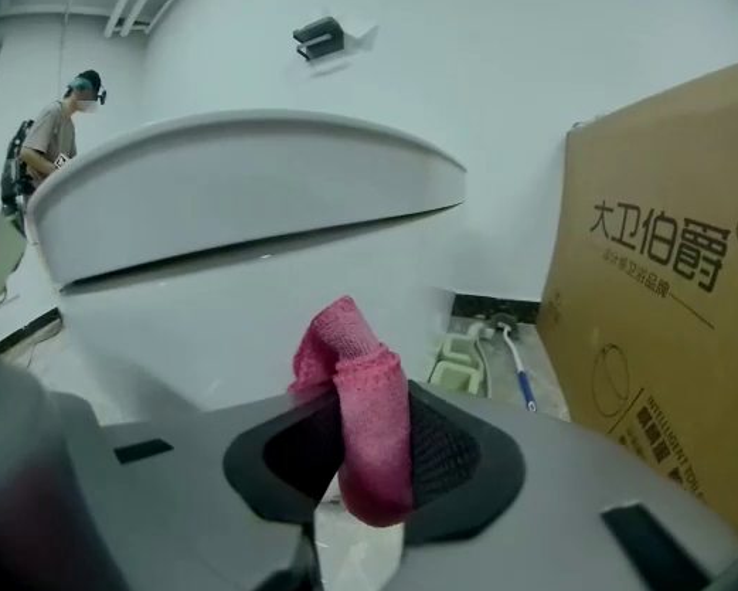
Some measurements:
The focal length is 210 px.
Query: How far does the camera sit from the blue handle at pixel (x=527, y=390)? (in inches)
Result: 17.4 in.
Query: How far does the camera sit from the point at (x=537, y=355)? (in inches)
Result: 22.0 in.
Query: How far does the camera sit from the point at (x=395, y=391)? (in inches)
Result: 3.6 in.
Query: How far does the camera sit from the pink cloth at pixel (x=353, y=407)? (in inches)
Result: 3.5 in.
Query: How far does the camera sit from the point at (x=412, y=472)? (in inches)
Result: 3.7 in.
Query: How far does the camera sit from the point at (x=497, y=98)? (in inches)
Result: 16.4 in.
